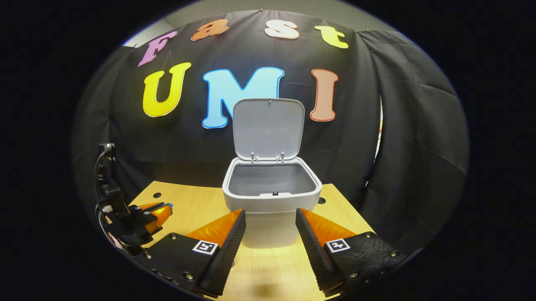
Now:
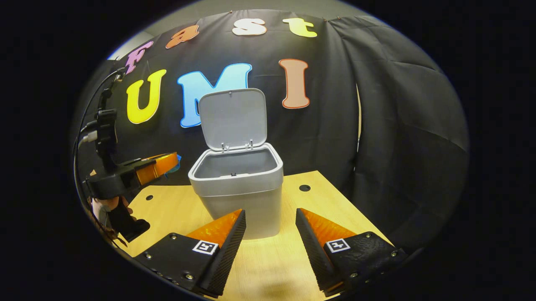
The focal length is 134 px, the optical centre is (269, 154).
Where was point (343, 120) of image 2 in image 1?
[363, 137]
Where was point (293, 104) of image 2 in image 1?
[320, 116]
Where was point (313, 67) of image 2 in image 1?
[342, 80]
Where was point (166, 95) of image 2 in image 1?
[189, 90]
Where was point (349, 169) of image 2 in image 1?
[361, 185]
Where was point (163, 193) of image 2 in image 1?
[173, 192]
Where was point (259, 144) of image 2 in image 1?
[290, 158]
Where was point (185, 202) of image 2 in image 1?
[198, 205]
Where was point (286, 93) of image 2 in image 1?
[315, 105]
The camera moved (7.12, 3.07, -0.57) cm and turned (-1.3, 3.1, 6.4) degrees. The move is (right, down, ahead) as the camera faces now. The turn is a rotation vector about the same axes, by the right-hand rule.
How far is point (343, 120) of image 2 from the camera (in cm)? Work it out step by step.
In image 1: (363, 137)
Lens distortion: too large to triangulate
Depth ≈ 62.9 cm
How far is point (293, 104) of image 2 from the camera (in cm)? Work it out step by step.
In image 1: (320, 116)
Lens distortion: too large to triangulate
Depth ≈ 58.3 cm
